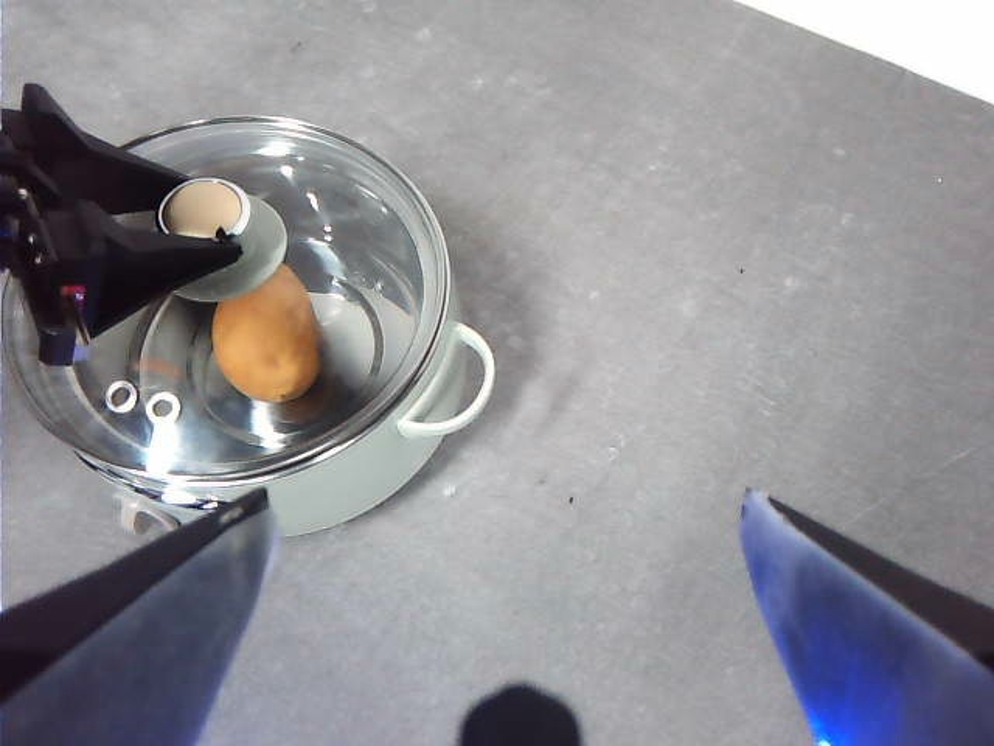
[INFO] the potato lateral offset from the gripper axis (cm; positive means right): -14.6
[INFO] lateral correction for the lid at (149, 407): left
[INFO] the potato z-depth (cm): 42.3
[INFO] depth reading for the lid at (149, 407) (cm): 41.8
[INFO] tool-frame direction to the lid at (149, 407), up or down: down
